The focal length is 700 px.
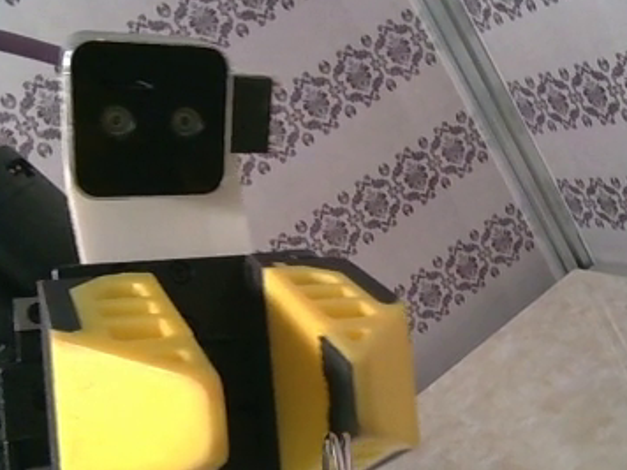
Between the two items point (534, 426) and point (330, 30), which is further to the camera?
point (330, 30)

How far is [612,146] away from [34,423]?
2.217 ft

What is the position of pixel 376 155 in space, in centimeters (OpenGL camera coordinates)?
(7.4, 9.2, -81.2)

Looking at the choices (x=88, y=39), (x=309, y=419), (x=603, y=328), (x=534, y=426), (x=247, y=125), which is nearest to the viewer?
(x=309, y=419)

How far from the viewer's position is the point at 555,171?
2.720ft

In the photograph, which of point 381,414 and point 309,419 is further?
point 309,419

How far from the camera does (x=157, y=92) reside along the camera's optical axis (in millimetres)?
193

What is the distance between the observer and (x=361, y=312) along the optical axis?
15.8cm

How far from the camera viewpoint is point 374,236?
2.684ft

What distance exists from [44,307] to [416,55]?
72.6 cm

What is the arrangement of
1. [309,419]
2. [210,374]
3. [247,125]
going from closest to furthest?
[210,374] < [309,419] < [247,125]

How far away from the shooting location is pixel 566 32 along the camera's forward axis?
26.78 inches

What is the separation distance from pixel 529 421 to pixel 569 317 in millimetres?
166

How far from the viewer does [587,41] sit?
0.662 m

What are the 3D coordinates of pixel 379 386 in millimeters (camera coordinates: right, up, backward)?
(13, -29, -132)

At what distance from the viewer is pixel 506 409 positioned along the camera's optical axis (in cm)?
66.9

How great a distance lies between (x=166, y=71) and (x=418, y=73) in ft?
2.180

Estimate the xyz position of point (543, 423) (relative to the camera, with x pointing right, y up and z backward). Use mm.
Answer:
(211, -173, -617)

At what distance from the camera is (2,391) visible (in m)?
0.177

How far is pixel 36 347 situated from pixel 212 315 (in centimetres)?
4.7

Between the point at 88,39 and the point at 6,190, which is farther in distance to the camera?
the point at 6,190

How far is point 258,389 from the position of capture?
197 millimetres
